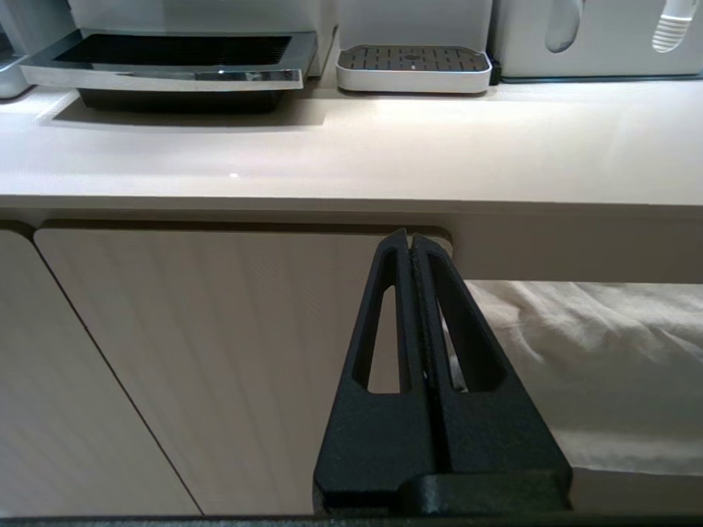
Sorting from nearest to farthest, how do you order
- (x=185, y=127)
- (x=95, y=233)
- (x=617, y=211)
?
(x=617, y=211)
(x=95, y=233)
(x=185, y=127)

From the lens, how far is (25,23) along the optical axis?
600 millimetres

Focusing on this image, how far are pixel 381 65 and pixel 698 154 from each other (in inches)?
14.11

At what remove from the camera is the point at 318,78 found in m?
0.63

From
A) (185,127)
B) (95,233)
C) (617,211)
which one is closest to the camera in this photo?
(617,211)

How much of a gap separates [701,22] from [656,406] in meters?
0.56

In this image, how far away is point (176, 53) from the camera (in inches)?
21.96

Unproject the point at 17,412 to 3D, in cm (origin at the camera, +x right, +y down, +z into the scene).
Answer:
(-49.0, 21.9, 71.6)

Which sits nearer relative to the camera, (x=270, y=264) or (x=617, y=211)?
(x=617, y=211)

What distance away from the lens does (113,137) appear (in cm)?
52.2

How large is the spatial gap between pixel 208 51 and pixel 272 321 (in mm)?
315

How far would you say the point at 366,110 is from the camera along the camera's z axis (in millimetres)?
558

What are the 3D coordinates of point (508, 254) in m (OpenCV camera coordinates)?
(0.152, -0.009, 0.462)

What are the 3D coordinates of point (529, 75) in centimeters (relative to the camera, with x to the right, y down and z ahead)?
(22.9, -24.3, 61.5)

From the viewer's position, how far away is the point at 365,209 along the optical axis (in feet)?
1.41

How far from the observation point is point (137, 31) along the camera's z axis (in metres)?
0.60

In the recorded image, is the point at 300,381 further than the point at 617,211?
Yes

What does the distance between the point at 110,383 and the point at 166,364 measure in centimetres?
10.0

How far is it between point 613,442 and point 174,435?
69.7 cm

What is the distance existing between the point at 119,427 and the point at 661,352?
835 mm

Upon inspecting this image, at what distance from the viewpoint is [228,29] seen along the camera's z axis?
588 millimetres

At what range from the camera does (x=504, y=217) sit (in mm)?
432
